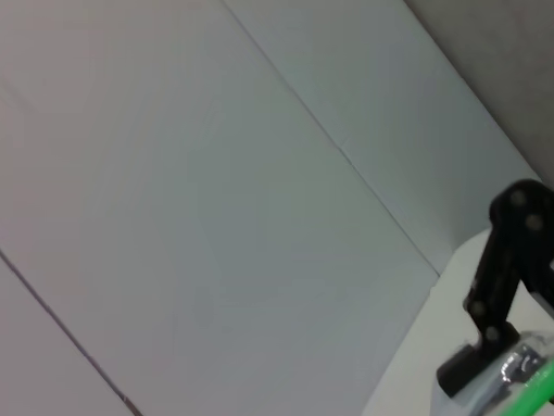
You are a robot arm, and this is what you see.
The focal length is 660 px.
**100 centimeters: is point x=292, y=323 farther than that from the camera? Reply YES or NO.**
NO

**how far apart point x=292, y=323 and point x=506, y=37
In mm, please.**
It's about 628 millimeters.

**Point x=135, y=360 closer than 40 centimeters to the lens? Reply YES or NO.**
NO

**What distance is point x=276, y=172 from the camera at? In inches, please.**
Roughly 27.5 inches.

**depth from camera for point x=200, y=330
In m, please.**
Its depth is about 0.559 meters.

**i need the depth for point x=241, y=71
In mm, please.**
About 727 millimeters.

